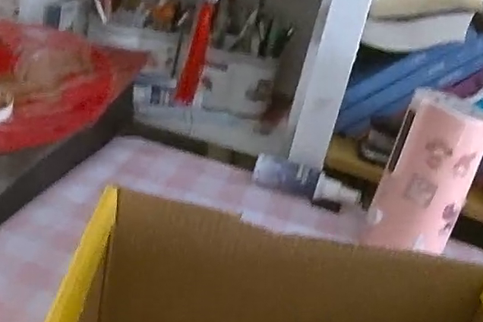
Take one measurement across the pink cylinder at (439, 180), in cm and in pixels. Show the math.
True size ≈ 8.2 cm
Endpoints: (387, 160), (468, 192)
Size in pixels = √((468 - 387)² + (192 - 160)²) = 87 px
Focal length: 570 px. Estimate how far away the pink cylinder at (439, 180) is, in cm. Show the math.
Depth = focal length · true size / size in pixels = 570 · 8.2 / 87 = 53.7 cm
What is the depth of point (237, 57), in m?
0.75
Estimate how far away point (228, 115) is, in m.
0.76
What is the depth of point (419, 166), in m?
0.50
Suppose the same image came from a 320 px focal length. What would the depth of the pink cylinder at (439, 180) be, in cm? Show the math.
Depth = focal length · true size / size in pixels = 320 · 8.2 / 87 = 30.2 cm
